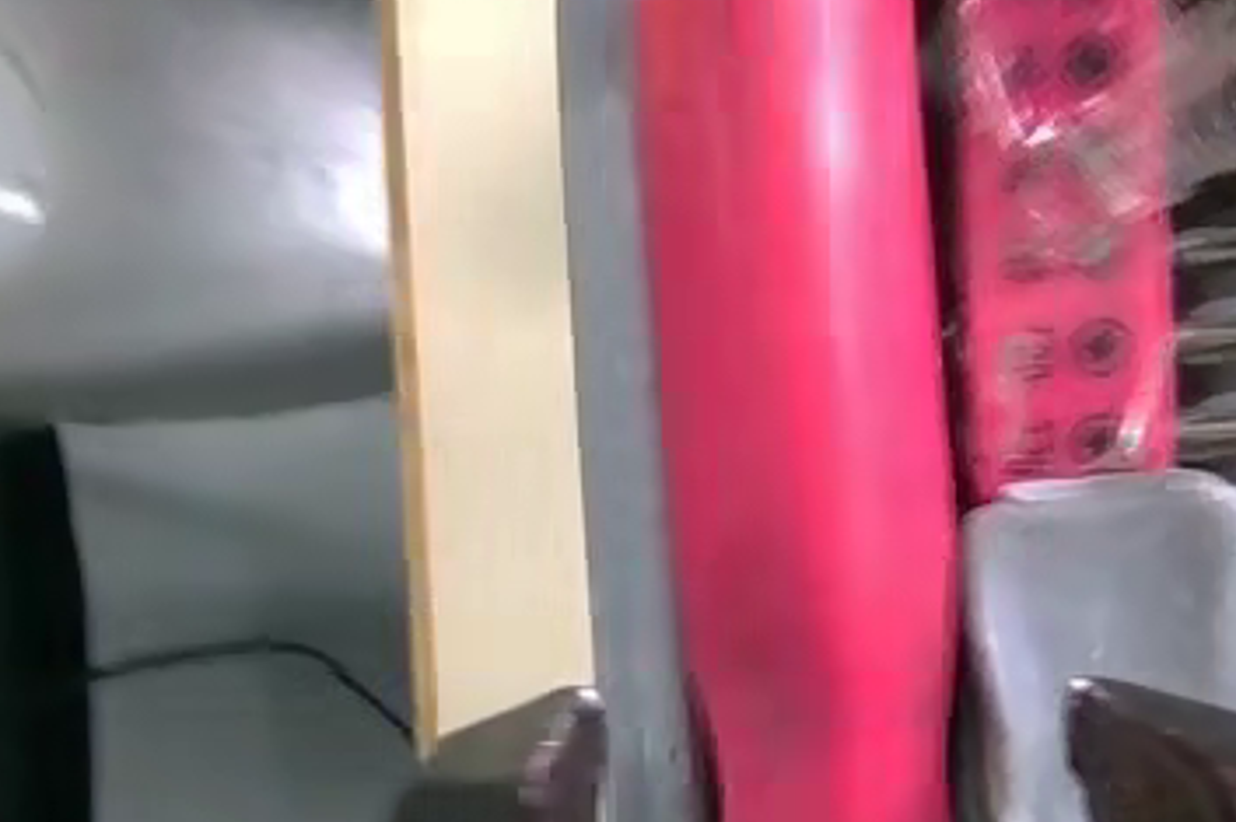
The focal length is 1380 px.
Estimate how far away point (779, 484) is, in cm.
11.4
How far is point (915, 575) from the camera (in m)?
0.115
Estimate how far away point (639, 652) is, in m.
0.125
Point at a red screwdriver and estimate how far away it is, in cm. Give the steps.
Position in the image: (782, 162)
Edges: (688, 666), (953, 643)
Size in the image = sqrt((953 - 688)^2 + (666 - 643)^2) = 266 px
Real size ≈ 2.3 cm
Depth = focal length * real size / size in the image = 1380 * 2.3 / 266 = 11.9 cm
